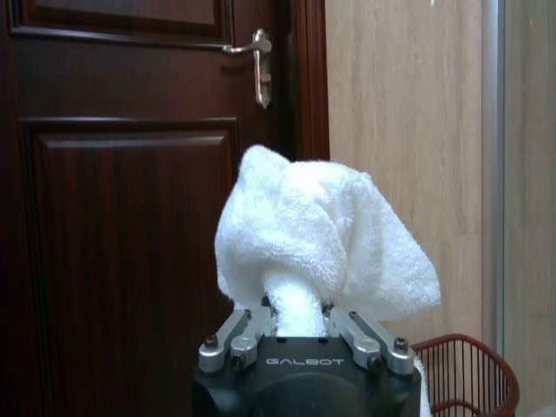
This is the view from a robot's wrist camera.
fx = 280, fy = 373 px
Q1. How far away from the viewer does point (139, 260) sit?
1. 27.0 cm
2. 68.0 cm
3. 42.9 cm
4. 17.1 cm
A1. 2.

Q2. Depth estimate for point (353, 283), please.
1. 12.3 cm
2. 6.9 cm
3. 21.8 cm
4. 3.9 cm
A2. 3.

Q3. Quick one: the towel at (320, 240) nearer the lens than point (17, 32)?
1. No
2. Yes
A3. 2.

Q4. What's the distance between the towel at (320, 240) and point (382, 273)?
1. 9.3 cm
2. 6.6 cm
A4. 2.

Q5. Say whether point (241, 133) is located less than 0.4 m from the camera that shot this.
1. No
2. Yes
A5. 1.

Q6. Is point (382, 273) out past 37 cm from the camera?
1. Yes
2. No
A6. 2.

